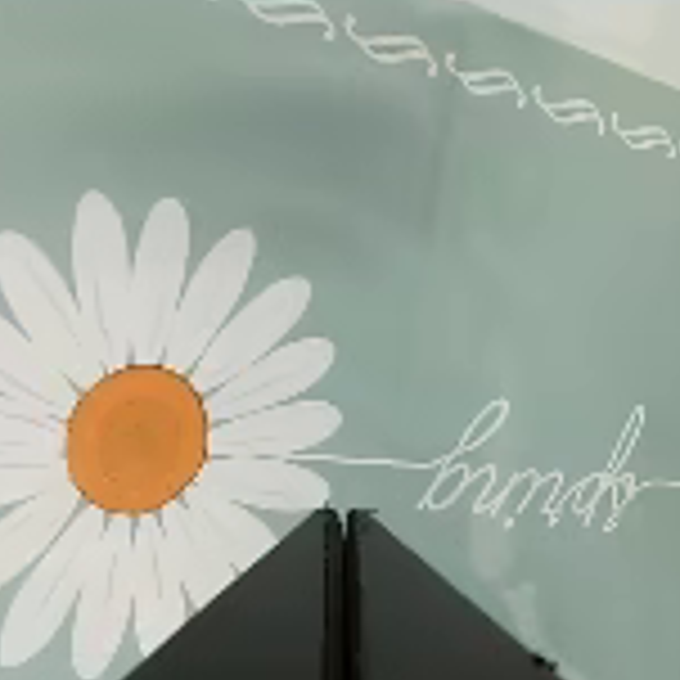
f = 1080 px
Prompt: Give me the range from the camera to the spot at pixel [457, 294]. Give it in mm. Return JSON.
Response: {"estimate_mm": 317}

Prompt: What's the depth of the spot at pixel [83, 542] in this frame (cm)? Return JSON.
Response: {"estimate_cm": 26.1}

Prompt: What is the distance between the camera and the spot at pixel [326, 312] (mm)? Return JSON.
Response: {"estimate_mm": 292}

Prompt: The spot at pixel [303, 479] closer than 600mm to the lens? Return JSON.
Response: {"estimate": true}

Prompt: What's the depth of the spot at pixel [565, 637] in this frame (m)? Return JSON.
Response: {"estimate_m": 0.363}

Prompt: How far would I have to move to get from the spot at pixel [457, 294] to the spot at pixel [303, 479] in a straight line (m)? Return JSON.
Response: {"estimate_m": 0.071}

